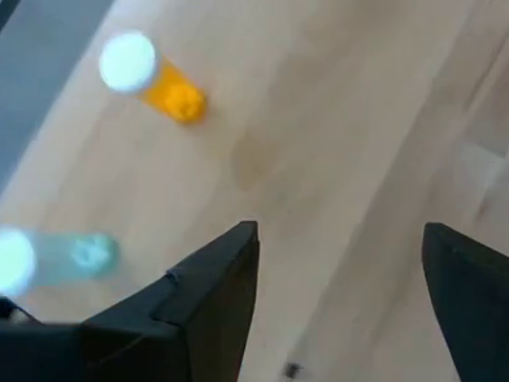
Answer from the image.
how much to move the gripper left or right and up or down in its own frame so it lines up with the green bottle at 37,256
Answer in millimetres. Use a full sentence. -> The alignment correction needed for the green bottle at 37,256 in the end effector's frame is 123 millimetres to the left and 37 millimetres down.
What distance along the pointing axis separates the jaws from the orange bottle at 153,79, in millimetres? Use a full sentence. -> Depth-wise, along the approach, the orange bottle at 153,79 lies in front of the fingers by 87 millimetres.
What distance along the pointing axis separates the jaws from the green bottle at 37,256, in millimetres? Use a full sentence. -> Depth-wise, along the approach, the green bottle at 37,256 lies in front of the fingers by 52 millimetres.
